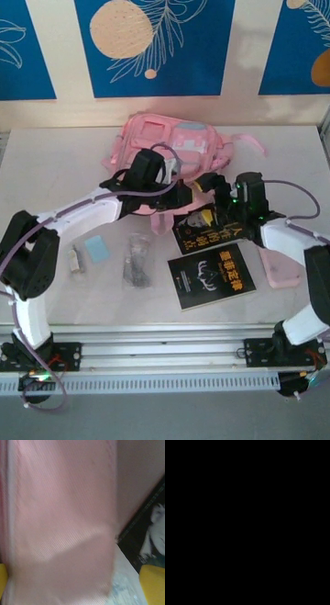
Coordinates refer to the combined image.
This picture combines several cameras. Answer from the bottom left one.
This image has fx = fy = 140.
Euclidean distance to the face book at (164,533) from fingertips: 4.1in.
